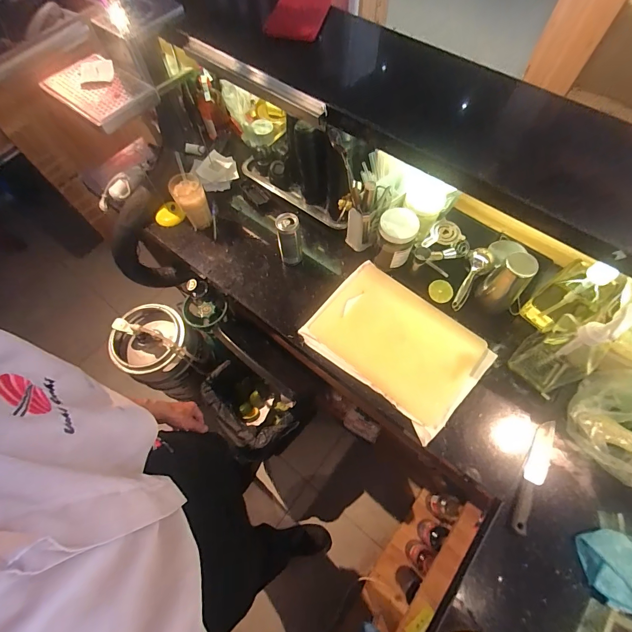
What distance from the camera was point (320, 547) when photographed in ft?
4.08

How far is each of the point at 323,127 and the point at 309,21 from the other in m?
0.24

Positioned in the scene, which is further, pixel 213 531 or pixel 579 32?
pixel 579 32

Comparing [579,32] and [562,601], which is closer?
[562,601]

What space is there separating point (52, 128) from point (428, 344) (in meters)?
1.50

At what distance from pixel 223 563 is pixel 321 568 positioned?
484 millimetres

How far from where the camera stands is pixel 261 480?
4.394 feet

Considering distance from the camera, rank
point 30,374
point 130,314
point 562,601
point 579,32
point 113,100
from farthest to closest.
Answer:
point 579,32 → point 130,314 → point 113,100 → point 562,601 → point 30,374

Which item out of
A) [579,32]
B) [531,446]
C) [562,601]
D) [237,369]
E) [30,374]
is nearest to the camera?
[30,374]

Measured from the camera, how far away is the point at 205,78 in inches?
37.30

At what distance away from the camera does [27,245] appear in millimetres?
1678

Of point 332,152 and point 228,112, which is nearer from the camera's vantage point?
point 332,152

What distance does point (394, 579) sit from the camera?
1142 mm

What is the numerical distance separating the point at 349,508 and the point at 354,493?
6.0 centimetres

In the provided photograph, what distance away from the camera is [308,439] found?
1381 mm

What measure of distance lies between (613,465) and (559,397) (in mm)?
196

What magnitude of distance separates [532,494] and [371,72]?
2.36 meters

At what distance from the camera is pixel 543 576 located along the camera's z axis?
596 millimetres

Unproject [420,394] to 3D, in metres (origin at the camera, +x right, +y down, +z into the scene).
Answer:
(0.233, 0.175, 0.750)

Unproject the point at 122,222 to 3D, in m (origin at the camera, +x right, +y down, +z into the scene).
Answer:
(-0.539, -0.261, 0.943)

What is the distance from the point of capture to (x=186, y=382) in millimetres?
1171

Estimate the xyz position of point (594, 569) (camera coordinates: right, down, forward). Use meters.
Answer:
(0.484, 0.440, 0.587)

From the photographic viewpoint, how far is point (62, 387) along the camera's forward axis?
0.954ft
